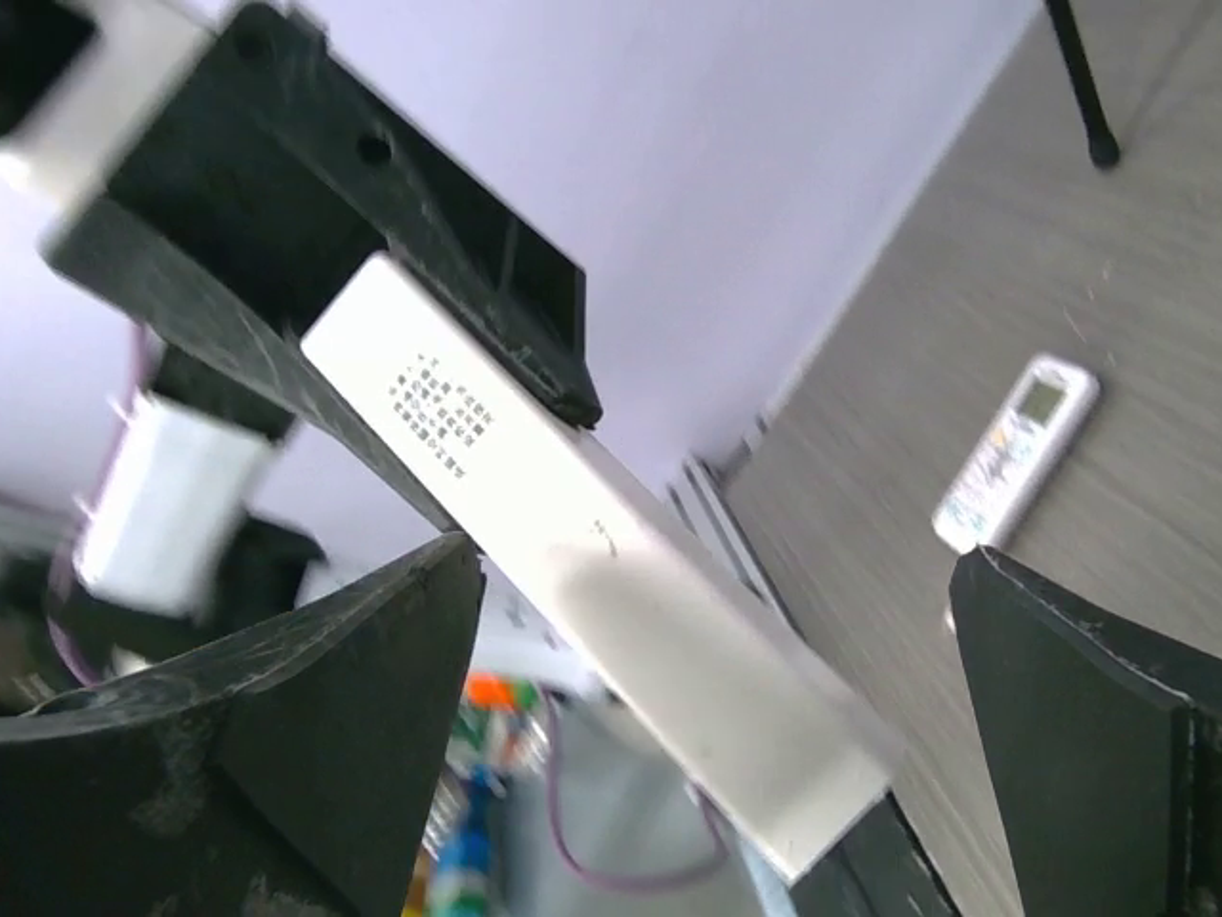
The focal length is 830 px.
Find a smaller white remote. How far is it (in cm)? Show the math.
Pixel: (1016, 449)
Endpoints: (955, 551), (1074, 364)
Span in the image = √((1074 − 955)² + (551 − 364)²) = 222 px
Physical span ≈ 13.3 cm
Depth = focal length × physical span / span in the image = 830 × 13.3 / 222 = 49.7 cm
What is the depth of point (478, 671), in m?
0.54
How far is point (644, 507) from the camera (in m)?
0.17
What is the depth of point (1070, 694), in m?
0.10
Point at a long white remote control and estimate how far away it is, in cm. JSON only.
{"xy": [606, 572], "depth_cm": 15.7}
